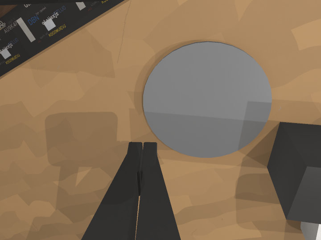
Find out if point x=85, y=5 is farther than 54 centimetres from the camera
Yes.
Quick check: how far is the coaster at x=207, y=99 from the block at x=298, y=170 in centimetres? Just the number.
7.9
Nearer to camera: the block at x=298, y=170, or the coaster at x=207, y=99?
block
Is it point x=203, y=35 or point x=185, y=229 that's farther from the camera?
point x=185, y=229
